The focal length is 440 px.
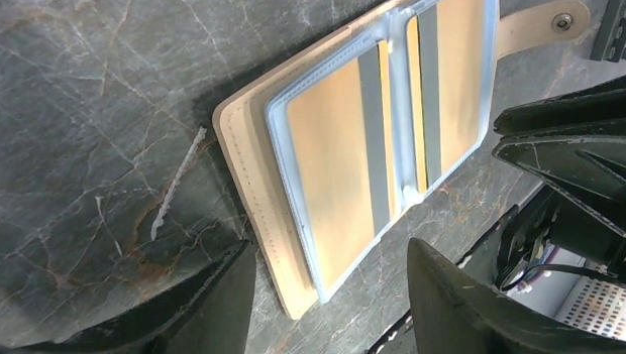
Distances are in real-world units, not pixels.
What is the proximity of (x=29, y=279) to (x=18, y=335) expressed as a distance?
15 millimetres

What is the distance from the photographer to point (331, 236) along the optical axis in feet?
0.56

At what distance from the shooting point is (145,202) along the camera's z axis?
0.398 feet

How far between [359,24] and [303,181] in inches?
2.22

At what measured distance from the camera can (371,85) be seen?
15.7cm

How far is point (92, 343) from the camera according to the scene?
0.07m

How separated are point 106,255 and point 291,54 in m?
0.08

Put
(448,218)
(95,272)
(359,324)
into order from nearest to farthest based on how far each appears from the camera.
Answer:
(95,272) → (359,324) → (448,218)

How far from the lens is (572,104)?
0.637ft

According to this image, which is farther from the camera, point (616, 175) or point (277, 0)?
point (616, 175)

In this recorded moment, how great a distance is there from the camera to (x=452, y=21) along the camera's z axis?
17.9 cm

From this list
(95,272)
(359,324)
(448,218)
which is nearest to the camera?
(95,272)

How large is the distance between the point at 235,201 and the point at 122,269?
3.9cm

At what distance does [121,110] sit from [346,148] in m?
0.08

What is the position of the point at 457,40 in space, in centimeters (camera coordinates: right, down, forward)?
(6.2, -5.8, 18.6)

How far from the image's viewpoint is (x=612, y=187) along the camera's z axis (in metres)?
0.19

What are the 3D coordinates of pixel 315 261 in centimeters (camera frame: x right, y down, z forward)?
(0.1, 3.3, 16.6)

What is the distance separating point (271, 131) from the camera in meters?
0.13

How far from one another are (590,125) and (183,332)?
0.598 feet

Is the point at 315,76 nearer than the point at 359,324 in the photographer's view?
Yes

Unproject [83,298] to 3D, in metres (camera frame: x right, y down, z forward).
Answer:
(-0.061, 0.032, 0.118)

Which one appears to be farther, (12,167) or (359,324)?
(359,324)

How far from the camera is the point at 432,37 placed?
172mm
